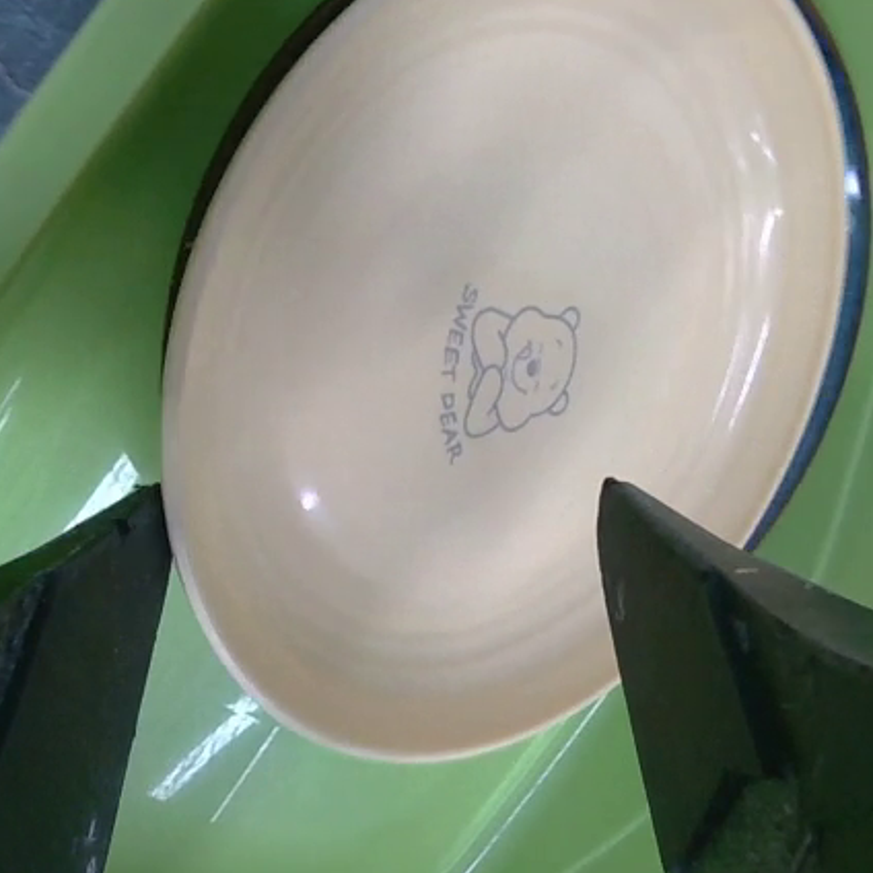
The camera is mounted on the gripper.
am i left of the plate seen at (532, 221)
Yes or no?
Yes.
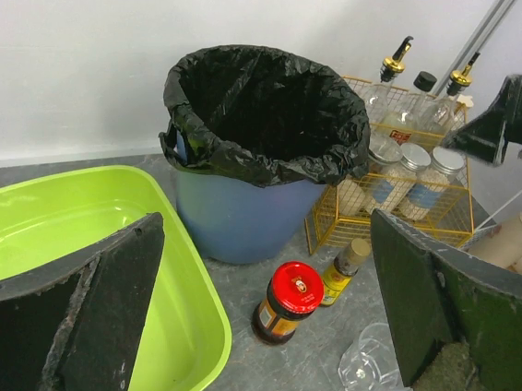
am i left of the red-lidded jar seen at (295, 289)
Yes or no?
Yes.
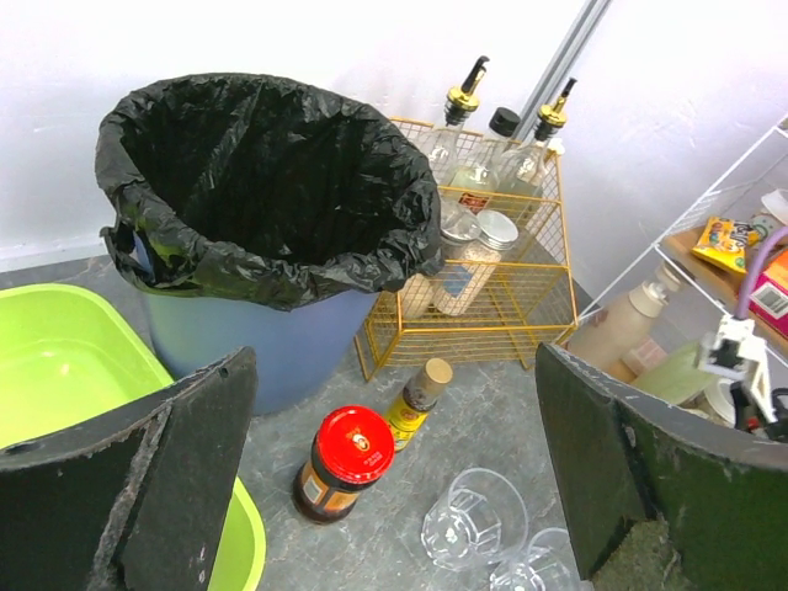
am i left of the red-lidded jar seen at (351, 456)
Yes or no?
No.
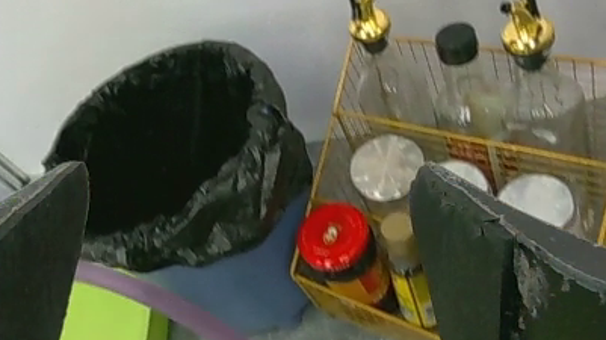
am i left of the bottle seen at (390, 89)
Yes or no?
Yes.
